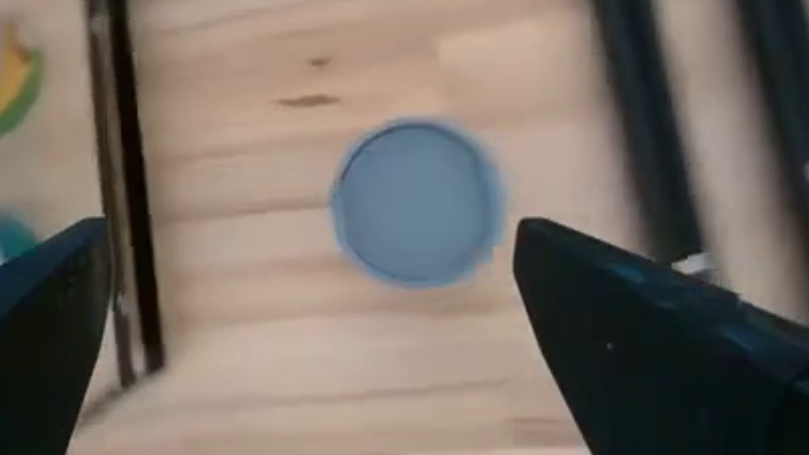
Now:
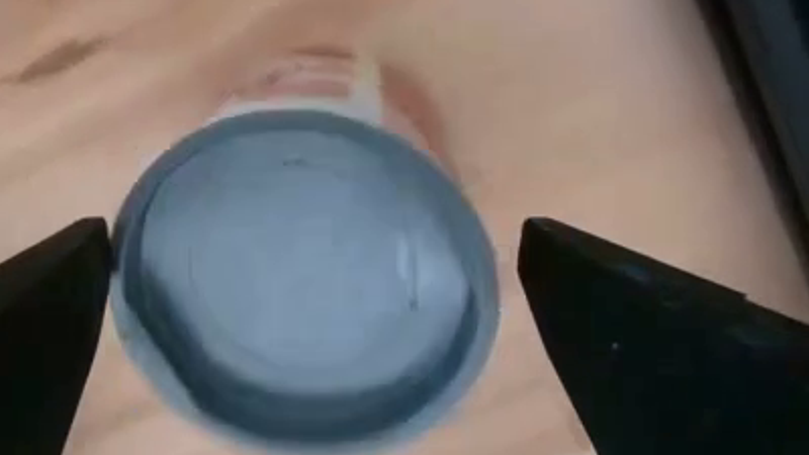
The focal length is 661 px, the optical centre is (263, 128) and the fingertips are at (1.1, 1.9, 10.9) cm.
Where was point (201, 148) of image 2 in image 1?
[380, 135]
